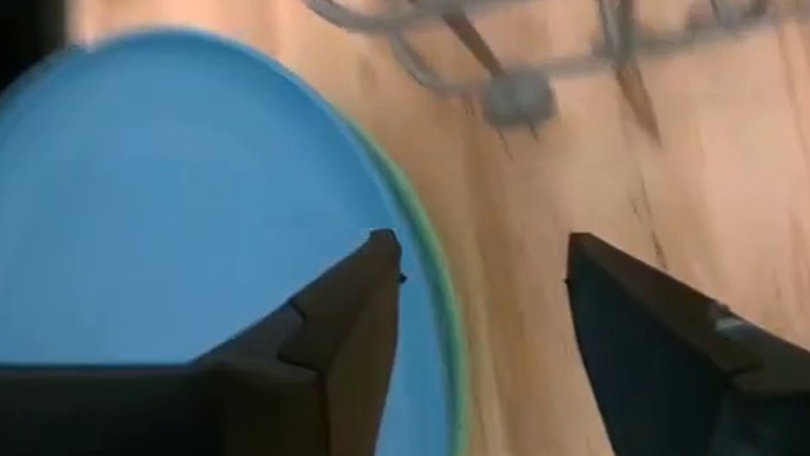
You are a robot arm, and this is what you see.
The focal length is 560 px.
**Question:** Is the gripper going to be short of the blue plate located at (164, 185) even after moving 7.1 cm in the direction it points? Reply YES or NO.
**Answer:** YES.

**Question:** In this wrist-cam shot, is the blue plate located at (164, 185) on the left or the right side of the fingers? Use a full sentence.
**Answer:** Horizontally, the blue plate located at (164, 185) is offset from the gripper to the left.

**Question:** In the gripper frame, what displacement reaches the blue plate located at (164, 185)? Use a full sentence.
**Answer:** Measured from the fingertips in the gripper's frame, the blue plate located at (164, 185) lies 11.5 cm to the left, 3.1 cm down and 10.2 cm forward.

